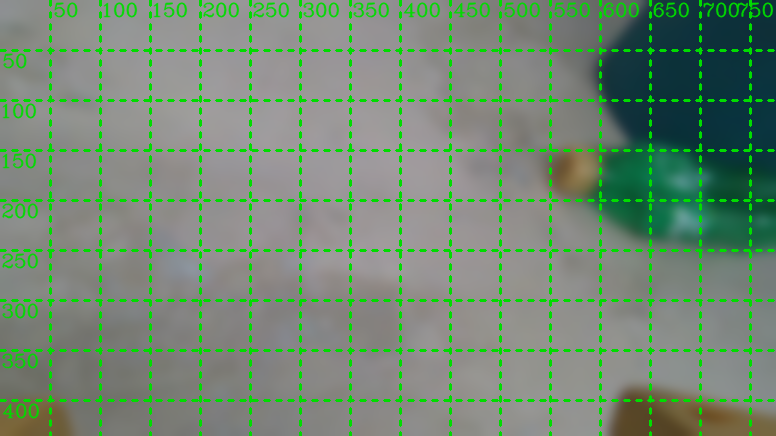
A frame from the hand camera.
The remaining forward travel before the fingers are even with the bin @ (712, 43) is 31.0 centimeters.
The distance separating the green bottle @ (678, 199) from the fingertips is 32.8 centimeters.
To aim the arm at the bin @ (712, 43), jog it 25.5 centimeters to the right and 2.0 centimeters up.
